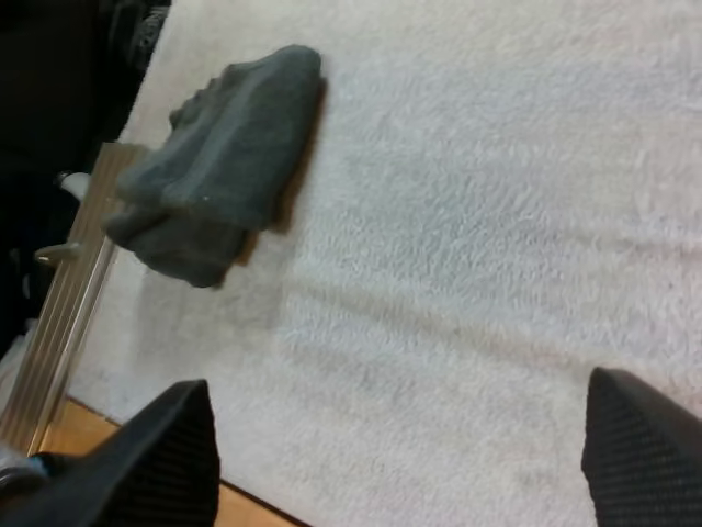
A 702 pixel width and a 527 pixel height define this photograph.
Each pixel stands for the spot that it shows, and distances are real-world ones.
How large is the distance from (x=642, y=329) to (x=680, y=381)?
0.026m

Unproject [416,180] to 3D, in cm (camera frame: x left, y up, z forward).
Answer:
(-3.3, 5.4, 38.8)

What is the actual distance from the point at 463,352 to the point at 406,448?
0.062m

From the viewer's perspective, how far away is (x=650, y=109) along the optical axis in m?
0.302

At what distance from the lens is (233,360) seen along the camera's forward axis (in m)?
0.477

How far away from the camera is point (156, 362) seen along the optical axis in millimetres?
536

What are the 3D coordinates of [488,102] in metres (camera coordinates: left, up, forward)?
(-0.070, 0.092, 0.362)

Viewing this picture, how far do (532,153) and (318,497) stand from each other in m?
0.231

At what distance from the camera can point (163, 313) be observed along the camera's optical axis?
1.787 ft

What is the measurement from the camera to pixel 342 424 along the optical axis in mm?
397

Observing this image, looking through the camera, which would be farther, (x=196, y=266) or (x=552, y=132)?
(x=196, y=266)

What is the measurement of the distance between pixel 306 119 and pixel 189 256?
14.0 centimetres

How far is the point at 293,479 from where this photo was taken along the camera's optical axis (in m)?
0.415

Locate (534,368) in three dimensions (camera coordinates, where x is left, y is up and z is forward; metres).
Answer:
(-0.084, -0.045, 0.321)

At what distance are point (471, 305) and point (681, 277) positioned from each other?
0.103 meters

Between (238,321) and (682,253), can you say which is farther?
(238,321)

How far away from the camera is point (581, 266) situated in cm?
31.3

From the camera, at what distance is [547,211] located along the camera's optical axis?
32.7 cm

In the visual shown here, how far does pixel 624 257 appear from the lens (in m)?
0.299

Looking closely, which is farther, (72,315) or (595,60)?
(72,315)

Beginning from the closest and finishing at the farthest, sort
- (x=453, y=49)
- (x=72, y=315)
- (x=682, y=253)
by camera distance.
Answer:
(x=682, y=253) < (x=453, y=49) < (x=72, y=315)

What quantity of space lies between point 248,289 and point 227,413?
8.9 cm

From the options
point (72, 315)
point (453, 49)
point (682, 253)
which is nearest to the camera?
point (682, 253)
